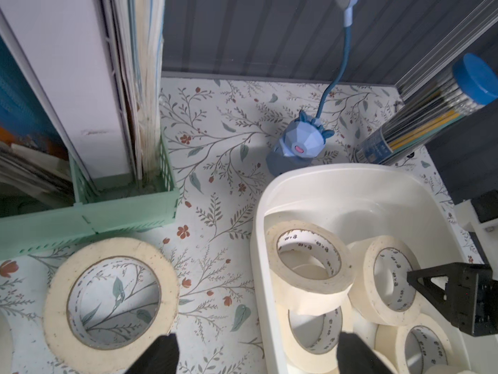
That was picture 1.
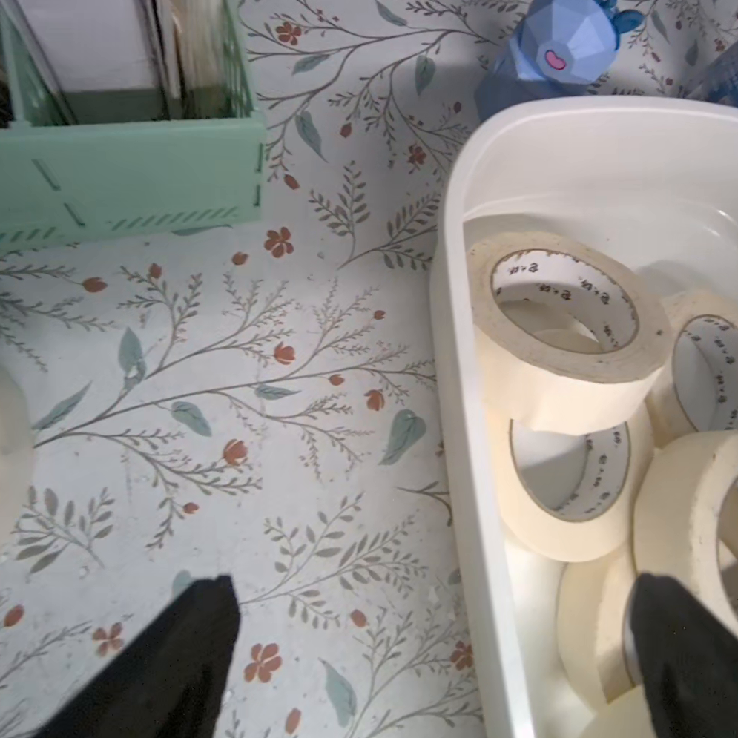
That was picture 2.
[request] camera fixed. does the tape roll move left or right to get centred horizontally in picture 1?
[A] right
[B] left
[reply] A
